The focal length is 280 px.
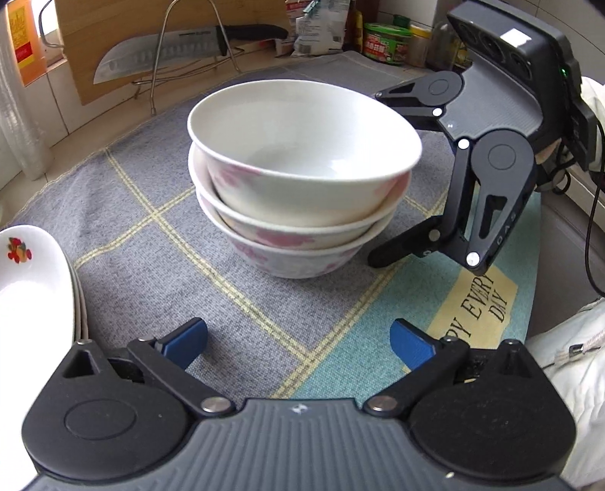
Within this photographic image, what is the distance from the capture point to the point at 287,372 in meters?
0.140

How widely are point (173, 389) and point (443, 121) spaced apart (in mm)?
204

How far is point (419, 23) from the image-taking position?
1.525 feet

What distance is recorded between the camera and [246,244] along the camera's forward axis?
0.120 meters

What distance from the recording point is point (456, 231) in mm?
140

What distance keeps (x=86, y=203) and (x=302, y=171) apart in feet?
0.634

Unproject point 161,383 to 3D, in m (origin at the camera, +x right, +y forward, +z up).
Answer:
(-0.040, 0.067, -0.039)

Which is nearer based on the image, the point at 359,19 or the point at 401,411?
the point at 401,411

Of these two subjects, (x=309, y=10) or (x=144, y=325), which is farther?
(x=309, y=10)

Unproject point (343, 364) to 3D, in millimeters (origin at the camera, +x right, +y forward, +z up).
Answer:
(22, 145, -65)

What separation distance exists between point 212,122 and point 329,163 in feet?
0.245

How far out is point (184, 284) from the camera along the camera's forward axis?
0.165 metres

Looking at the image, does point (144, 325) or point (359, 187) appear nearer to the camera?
point (359, 187)

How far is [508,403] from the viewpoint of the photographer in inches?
1.77

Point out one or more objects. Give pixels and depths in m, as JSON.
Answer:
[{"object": "teal mat", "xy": [364, 352], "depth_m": 0.149}, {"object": "knife blade", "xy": [182, 49], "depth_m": 0.277}, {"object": "yellow panel", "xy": [479, 307], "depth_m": 0.169}]

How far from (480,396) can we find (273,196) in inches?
3.40

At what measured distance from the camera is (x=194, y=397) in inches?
2.35

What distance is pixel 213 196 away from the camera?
4.42 inches
